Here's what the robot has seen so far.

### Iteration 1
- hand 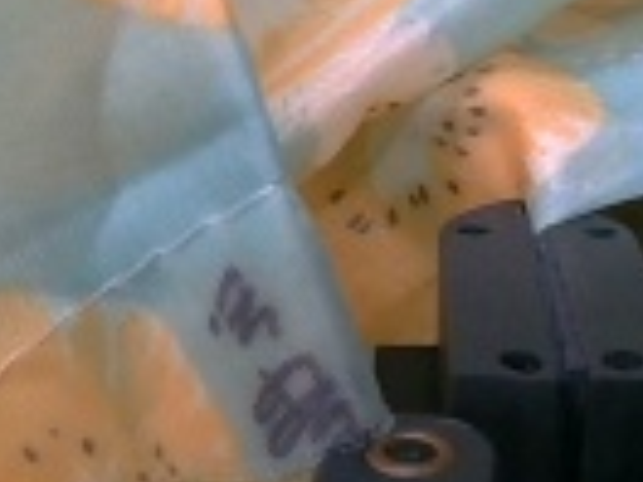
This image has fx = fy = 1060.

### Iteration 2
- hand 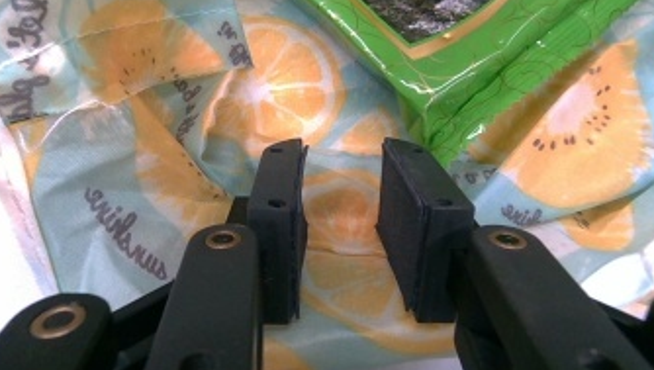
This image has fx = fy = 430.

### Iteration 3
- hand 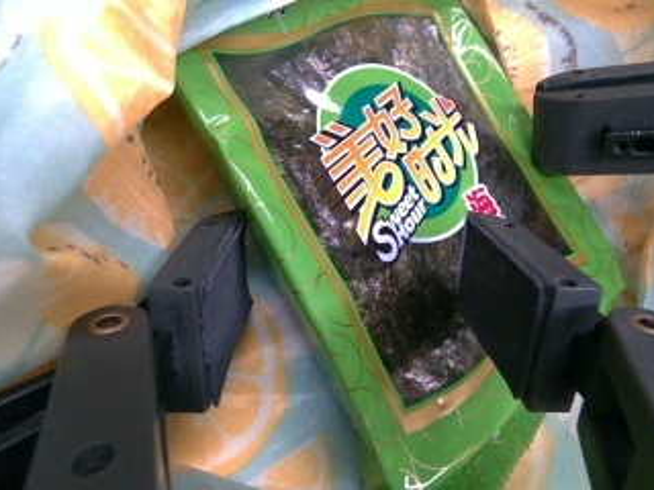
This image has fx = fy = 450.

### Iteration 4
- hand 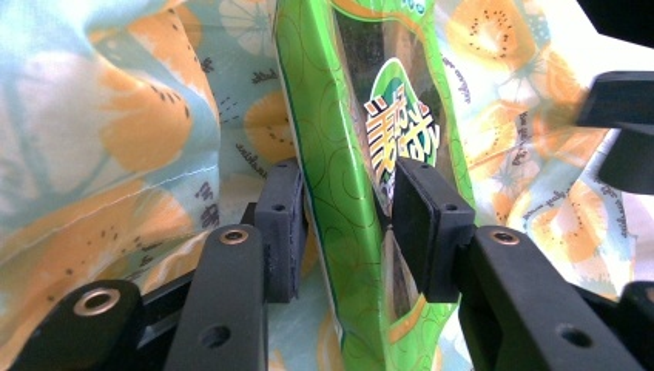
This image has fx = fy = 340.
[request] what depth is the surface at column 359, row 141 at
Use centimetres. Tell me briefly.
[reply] 9.1 cm.
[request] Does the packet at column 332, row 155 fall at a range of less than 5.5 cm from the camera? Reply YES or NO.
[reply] NO
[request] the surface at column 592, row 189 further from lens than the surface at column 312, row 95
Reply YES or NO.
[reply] YES
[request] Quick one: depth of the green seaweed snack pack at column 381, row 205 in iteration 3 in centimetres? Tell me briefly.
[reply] 11.0 cm from the camera.
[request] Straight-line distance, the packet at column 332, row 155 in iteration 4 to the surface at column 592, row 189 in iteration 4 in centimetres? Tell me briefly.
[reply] roughly 15.8 cm
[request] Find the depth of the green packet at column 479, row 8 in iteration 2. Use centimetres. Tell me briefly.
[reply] Maybe 11.1 cm.
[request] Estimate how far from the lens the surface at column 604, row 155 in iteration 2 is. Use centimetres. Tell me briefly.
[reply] Approximately 10.7 cm.
